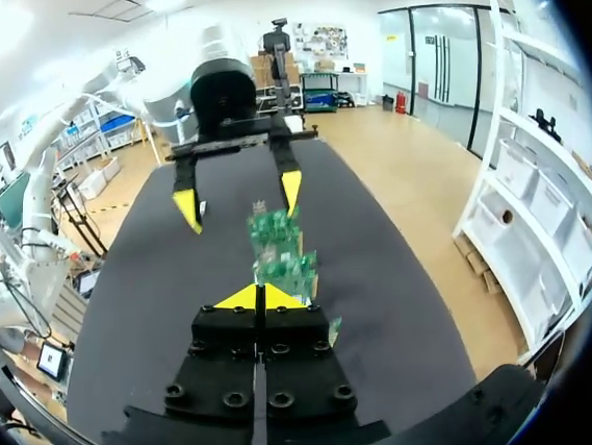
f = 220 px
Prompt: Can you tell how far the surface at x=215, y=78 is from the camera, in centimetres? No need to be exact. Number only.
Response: 16

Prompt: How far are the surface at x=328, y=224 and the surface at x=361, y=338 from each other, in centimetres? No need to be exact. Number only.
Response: 24

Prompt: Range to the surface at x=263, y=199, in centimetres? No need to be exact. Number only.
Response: 53

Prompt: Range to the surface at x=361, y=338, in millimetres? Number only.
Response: 277

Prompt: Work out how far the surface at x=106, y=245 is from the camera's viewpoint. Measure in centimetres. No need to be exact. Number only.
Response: 143

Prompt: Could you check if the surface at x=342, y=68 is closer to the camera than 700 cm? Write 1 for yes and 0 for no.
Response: 1

